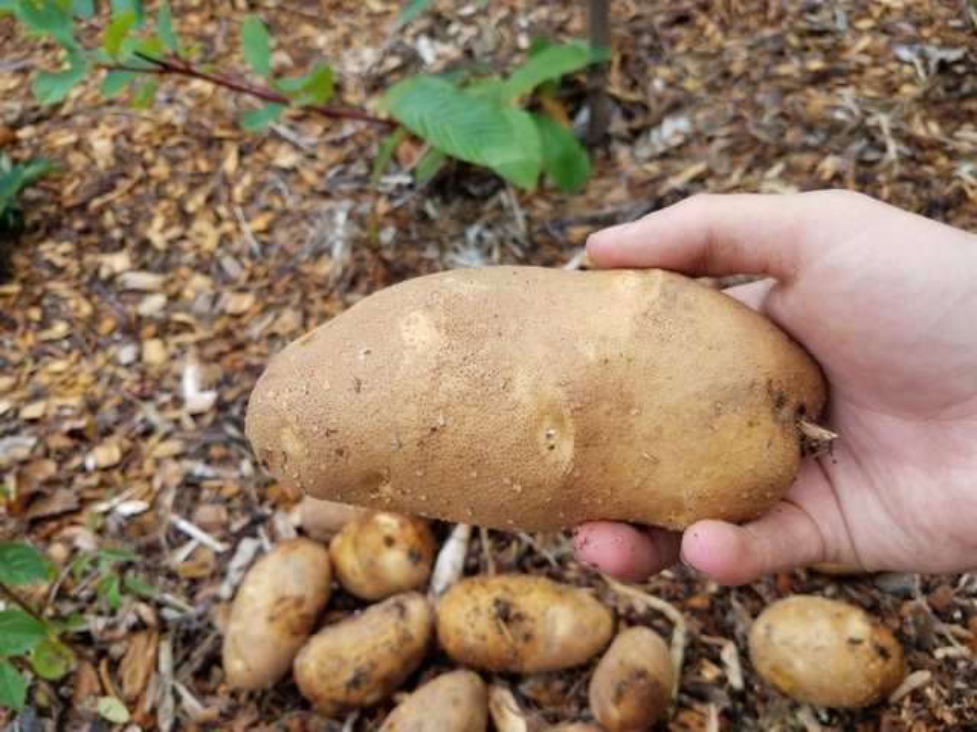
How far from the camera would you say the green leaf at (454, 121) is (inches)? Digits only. 29.9
